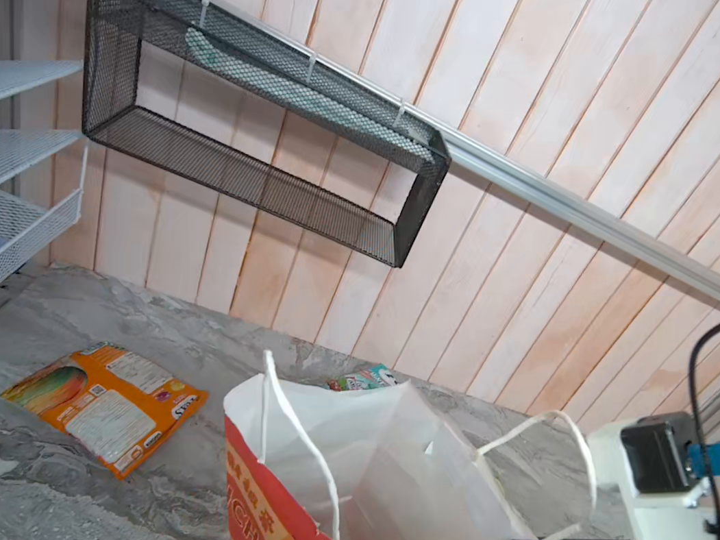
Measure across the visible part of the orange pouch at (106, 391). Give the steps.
Physical span ~ 11.3 cm
Edges: (75, 437), (134, 353)
Apparent span = sqrt((134 - 75)**2 + (437 - 353)**2) = 103 px
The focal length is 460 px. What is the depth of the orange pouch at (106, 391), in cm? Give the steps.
Distance from the camera = focal length * physical span / apparent span = 460 * 11.3 / 103 = 50.5 cm
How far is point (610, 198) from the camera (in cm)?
68.2
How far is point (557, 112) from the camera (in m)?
0.61
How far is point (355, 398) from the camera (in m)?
0.36
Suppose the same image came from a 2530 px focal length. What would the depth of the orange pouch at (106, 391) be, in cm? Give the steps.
Distance from the camera = focal length * physical span / apparent span = 2530 * 11.3 / 103 = 277.6 cm
